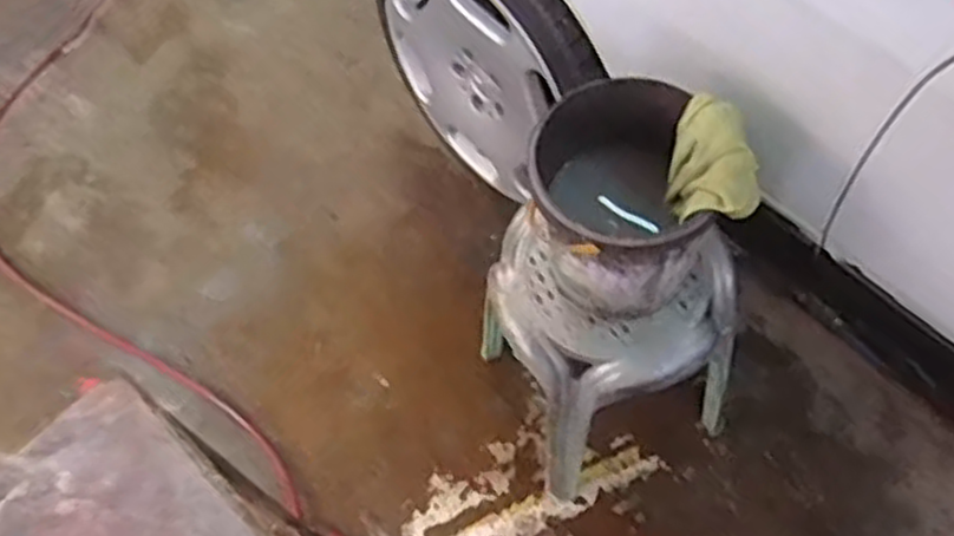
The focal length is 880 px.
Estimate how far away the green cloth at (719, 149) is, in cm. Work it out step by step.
Opposite edges: (712, 95), (712, 211)
Actual size ~ 13.3 cm
Apparent size = 211 - 95 = 116 px
Distance = focal length * actual size / apparent size = 880 * 13.3 / 116 = 100.9 cm
